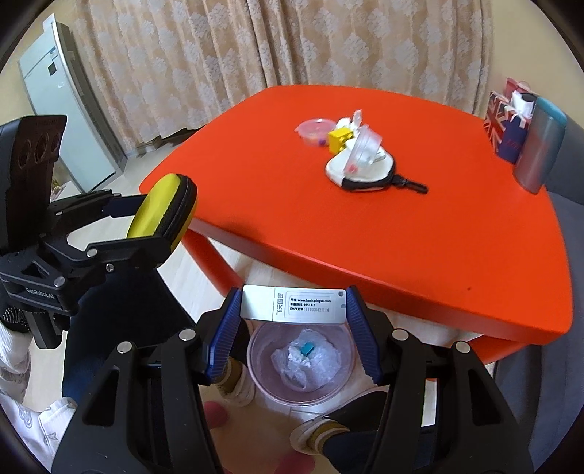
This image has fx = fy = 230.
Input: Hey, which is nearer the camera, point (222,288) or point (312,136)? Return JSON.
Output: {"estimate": "point (312,136)"}
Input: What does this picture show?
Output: A gripper is held out in front of a red-orange table with a few small items on it, with a round container on the floor below and patterned curtains behind.
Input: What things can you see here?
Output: A red-orange table, a white plate, a yellow block, small clear containers, a dark-handled utensil, a blue-grey cylinder, a patterned box, a round container on the floor, curtains and a gripper.
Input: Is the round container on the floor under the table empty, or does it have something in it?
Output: It has something in it
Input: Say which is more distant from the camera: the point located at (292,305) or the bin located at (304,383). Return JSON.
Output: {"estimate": "bin"}
